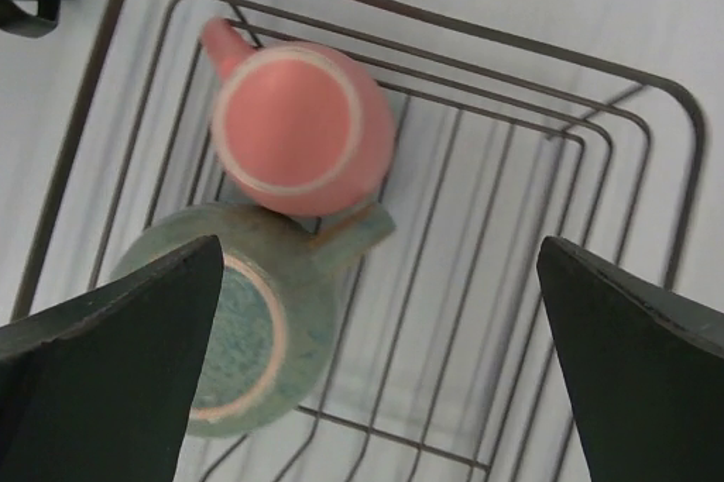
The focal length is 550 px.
> A scan reads the image's pixels row by row starting from the top. Which does it reach first, the green speckled cup or the pink mug?
The pink mug
> In pixel coordinates where y counts downward from the top row, which of the pink mug or the green speckled cup has the smaller y value?
The pink mug
